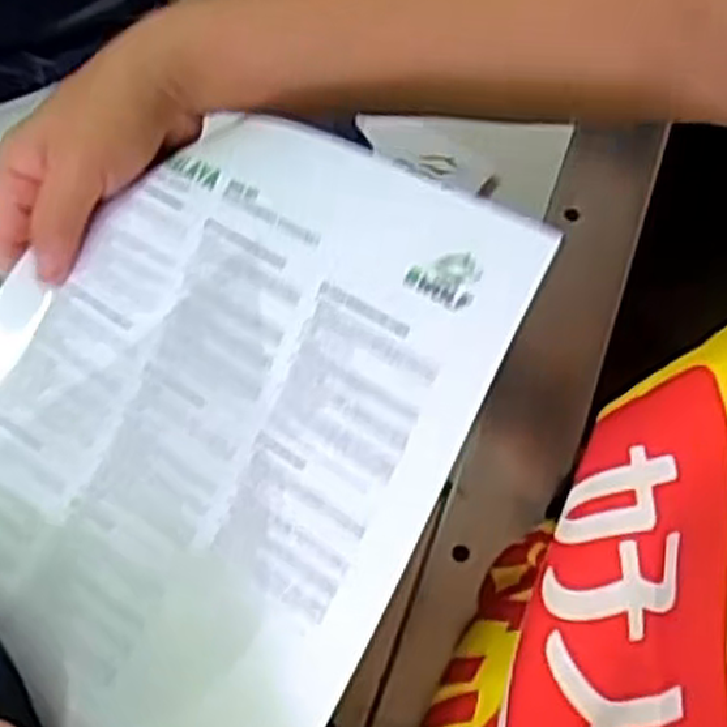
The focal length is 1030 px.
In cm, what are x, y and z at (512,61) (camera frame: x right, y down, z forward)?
(5.4, -11.1, 38.0)

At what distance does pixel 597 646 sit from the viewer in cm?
25.4

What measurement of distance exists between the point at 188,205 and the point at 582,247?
272 mm

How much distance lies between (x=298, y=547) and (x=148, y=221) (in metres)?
0.140

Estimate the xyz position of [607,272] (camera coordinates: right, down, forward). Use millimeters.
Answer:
(135, -52, 591)

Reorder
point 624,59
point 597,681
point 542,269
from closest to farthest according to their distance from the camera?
1. point 597,681
2. point 542,269
3. point 624,59

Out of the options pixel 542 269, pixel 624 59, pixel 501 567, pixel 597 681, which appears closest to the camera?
pixel 597 681

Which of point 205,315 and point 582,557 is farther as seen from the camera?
point 205,315

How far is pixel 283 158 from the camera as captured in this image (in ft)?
1.210

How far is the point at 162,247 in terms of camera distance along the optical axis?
39.3cm

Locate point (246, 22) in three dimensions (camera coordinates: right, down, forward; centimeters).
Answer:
(-4.6, -13.2, 39.0)

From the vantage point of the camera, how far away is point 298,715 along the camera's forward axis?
13.76 inches

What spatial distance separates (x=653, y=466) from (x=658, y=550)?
20mm

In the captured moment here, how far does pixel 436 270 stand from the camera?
33.2cm

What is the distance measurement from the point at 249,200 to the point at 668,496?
0.188 metres

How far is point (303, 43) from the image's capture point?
1.280 feet

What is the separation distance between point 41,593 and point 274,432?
0.114 m

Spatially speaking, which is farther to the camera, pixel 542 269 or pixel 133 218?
pixel 133 218

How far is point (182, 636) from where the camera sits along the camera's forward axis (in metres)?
0.371

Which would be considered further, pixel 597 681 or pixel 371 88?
pixel 371 88

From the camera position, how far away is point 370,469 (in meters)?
0.345

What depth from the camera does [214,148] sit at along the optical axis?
39.5 cm

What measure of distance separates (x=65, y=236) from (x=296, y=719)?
7.99 inches
